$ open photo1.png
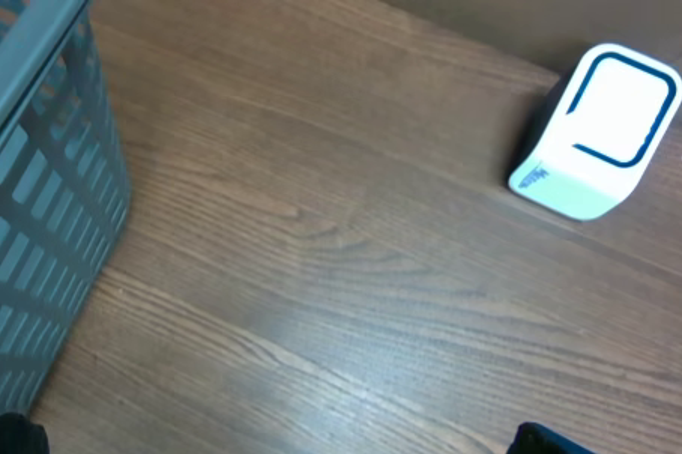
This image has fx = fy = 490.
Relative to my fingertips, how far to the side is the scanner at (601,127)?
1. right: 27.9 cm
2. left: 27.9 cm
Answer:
1.
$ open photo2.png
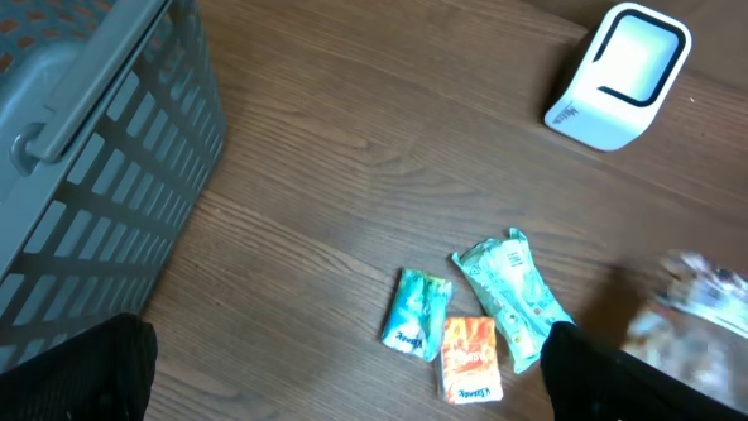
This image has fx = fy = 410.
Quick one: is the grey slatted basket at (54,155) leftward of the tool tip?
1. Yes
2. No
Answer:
1.
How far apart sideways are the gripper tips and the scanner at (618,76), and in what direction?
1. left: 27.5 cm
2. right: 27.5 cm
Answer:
2.
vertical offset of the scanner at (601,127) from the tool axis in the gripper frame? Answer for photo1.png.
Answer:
up: 0.3 cm
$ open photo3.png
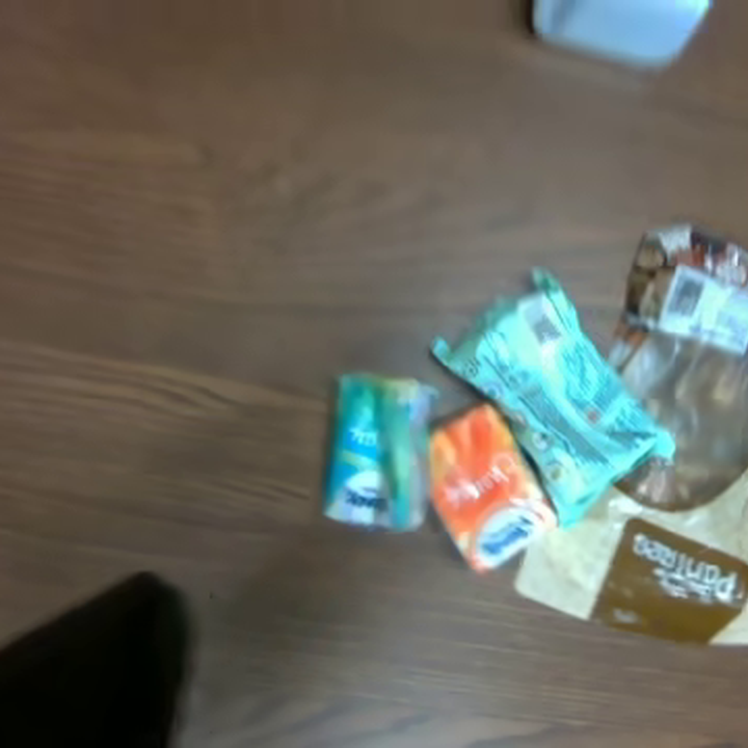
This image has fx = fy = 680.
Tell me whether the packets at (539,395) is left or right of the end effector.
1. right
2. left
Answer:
1.
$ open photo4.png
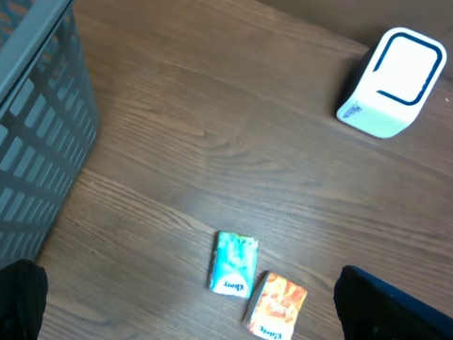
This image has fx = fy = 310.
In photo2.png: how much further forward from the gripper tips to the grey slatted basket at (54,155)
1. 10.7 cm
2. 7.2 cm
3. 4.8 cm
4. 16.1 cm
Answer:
2.
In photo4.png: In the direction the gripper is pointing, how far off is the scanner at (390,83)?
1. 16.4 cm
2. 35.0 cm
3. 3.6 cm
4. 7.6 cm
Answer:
2.
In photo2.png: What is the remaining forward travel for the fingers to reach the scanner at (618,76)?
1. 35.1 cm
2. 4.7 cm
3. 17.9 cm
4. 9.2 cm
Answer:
1.
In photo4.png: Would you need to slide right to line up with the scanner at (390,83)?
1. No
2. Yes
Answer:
2.
